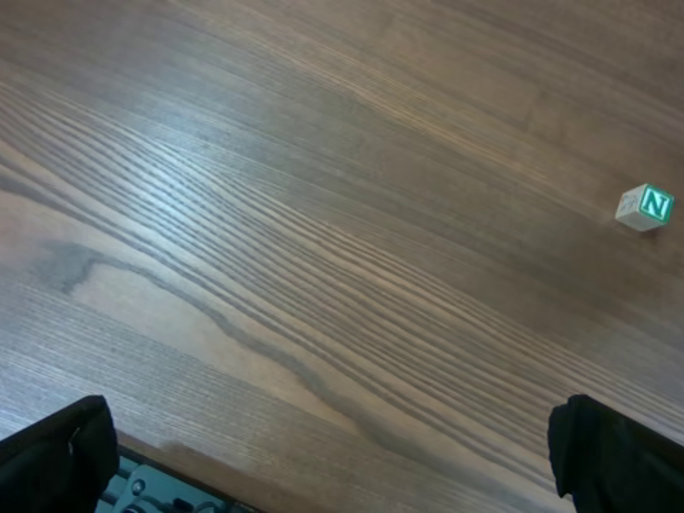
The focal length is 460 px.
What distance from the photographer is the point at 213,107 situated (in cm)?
41.9

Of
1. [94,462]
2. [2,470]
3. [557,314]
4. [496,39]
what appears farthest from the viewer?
[496,39]

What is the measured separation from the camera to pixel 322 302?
39.8 centimetres

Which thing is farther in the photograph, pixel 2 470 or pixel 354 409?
pixel 354 409

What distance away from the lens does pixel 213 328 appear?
0.385 m

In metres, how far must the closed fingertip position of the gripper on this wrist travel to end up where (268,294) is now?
0.305

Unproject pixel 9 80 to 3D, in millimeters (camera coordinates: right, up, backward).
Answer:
(-295, 156, -405)

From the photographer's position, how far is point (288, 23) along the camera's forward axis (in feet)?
1.451

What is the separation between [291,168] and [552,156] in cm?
25.0

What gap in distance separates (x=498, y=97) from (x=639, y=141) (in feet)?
0.488

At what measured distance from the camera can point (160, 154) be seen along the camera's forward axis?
407 mm

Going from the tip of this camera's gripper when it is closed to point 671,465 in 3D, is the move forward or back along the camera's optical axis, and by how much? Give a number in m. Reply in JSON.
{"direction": "back", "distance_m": 0.029}

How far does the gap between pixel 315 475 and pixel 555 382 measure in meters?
0.221

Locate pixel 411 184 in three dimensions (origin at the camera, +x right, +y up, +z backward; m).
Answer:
(0.063, 0.066, -0.425)

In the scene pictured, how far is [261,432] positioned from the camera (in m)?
0.374

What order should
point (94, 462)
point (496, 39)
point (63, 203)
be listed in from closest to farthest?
point (94, 462) < point (63, 203) < point (496, 39)

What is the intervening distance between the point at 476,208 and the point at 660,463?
0.375m

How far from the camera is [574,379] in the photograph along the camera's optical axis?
0.407 metres

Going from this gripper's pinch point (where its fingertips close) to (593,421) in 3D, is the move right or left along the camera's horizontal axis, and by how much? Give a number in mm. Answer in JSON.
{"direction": "right", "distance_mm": 48}

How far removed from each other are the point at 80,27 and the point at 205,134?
15.5 cm

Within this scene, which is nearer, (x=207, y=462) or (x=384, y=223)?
(x=207, y=462)

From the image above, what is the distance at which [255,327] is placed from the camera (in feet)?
1.276

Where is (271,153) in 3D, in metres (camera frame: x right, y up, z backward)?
(-0.064, 0.093, -0.417)

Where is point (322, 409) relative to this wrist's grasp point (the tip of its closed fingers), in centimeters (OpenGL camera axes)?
(-1.5, -9.3, -28.7)

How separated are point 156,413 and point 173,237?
0.145 meters

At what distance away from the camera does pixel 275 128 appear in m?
0.422

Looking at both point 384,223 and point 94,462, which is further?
point 384,223
